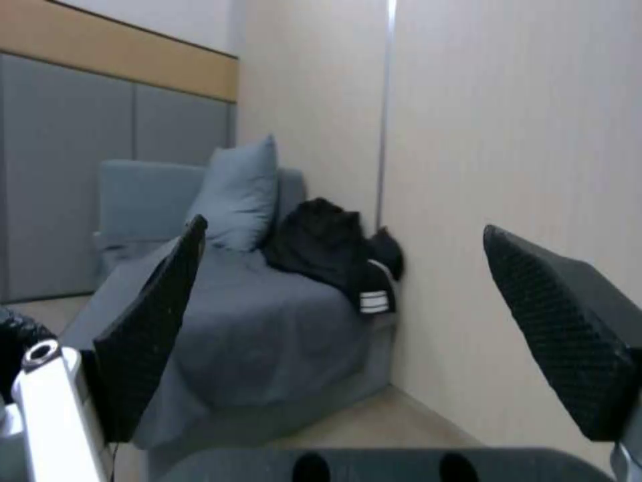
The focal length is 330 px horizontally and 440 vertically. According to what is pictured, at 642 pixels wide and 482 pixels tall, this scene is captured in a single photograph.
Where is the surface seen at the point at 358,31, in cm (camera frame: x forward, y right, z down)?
(120.6, 12.5, -57.8)

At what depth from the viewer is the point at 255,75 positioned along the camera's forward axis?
1840 mm

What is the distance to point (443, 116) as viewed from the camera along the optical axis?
94.7cm

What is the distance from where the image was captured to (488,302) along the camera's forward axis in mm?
855

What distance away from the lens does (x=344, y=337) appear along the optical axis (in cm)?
89.4

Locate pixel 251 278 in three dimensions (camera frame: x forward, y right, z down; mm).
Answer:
(910, -198, 77)

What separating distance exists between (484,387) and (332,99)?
3.086 ft

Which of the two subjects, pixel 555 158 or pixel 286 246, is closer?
pixel 555 158

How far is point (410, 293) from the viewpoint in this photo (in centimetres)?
104.4

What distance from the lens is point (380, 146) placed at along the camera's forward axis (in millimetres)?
1132

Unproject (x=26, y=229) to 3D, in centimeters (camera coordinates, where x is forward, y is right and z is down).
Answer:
(159.9, -145.8, -4.6)

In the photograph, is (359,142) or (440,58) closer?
(440,58)

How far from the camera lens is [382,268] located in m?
1.029

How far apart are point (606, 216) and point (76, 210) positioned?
7.018 feet

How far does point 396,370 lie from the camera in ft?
3.586

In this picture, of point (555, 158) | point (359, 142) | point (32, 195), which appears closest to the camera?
point (555, 158)

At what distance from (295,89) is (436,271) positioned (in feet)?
3.072

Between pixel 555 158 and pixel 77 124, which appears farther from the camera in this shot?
pixel 77 124

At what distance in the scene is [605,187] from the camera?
66.8 centimetres

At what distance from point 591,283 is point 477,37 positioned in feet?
3.075

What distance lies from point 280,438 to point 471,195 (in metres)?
0.697

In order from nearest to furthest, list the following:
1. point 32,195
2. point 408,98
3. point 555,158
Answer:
point 555,158
point 408,98
point 32,195

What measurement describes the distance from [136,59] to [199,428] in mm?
1718
